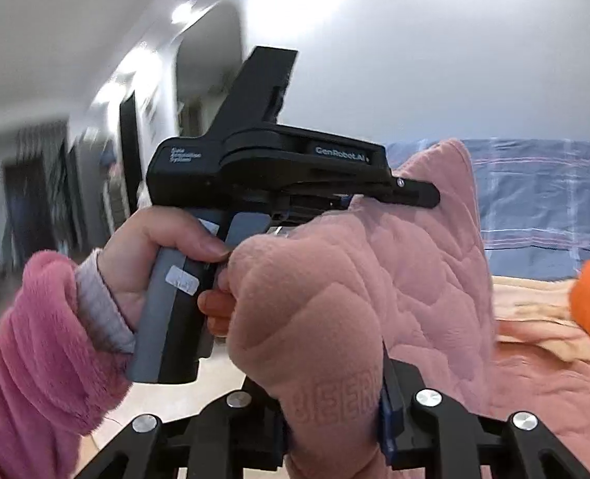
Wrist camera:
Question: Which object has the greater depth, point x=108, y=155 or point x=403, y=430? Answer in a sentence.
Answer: Point x=108, y=155 is deeper.

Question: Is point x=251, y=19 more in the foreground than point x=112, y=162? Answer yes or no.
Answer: Yes

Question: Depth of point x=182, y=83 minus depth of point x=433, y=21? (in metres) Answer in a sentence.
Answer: Point x=182, y=83 is 1.51 m farther back.

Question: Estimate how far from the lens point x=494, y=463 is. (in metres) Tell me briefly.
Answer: 0.06 m.

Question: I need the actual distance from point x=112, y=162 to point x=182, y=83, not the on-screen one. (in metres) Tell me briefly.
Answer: Around 1.76 m.

